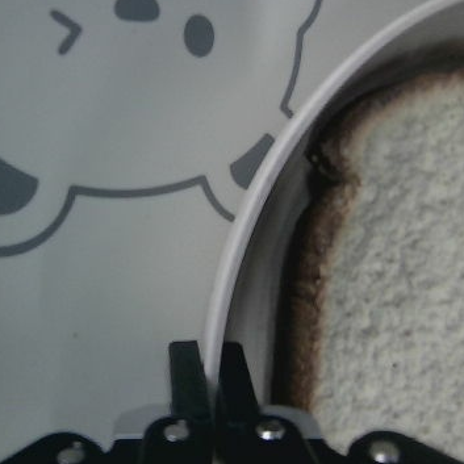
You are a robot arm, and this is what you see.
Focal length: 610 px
Operator: Report fingertip-to-bread range. In centimetres, please. Digits only.
Robot: 7.7
